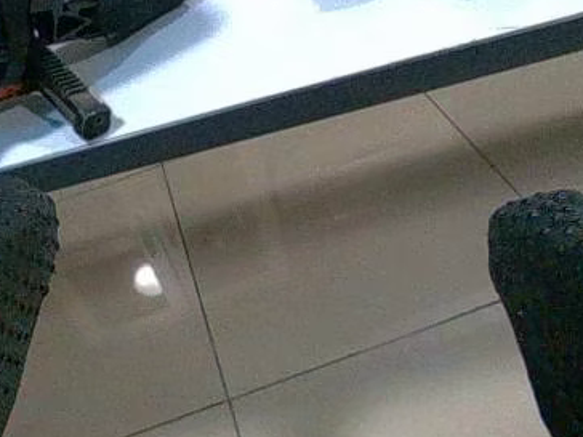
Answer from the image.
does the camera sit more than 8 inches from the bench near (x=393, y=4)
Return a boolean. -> True
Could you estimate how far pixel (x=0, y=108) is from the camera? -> ~9.9 inches
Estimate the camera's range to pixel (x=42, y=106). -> ~9.8 inches
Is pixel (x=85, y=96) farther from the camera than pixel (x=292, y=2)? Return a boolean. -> False
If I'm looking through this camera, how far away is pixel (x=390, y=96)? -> ~9.9 inches
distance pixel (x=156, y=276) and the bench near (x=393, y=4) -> ~33.6 inches
